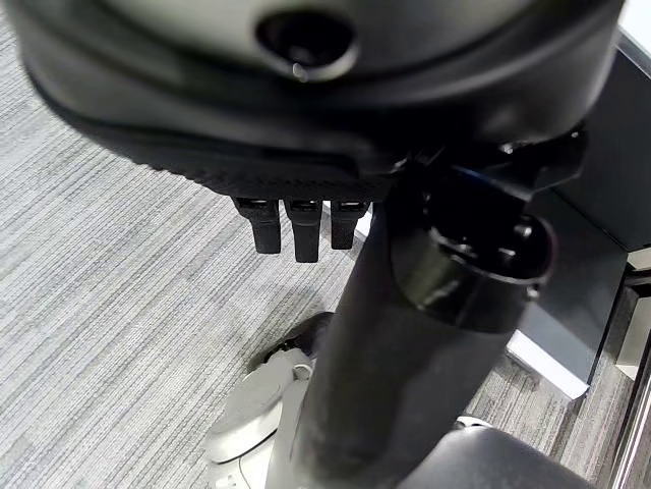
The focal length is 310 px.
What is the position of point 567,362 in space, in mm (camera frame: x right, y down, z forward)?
(415, 196, 572)

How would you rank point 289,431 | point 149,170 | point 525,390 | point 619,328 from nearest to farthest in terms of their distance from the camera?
point 289,431
point 149,170
point 525,390
point 619,328

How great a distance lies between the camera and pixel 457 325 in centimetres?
7.0

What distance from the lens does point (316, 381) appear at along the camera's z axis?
101mm

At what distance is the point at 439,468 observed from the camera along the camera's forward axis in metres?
0.119

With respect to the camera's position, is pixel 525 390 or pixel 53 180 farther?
pixel 525 390

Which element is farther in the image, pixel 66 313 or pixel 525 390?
pixel 525 390

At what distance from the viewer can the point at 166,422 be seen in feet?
1.755

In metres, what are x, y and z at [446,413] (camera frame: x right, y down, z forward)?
(0.028, 0.042, 0.083)

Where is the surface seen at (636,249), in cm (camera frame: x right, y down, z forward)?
(61.2, -1.3, 64.4)

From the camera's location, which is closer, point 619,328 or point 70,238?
point 70,238

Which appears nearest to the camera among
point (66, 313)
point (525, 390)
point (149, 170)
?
point (66, 313)

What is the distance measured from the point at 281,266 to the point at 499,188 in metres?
0.596

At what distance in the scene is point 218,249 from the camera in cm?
62.0

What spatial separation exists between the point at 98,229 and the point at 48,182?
0.417 ft

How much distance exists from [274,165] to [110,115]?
0.095 ft

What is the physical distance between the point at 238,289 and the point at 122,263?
21.1cm

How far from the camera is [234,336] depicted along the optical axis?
59.1cm

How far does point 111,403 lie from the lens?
521mm

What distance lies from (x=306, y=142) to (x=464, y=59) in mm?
29

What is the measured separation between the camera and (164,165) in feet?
0.216

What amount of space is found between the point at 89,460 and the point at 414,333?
0.675 meters

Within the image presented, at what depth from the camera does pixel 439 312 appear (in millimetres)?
70
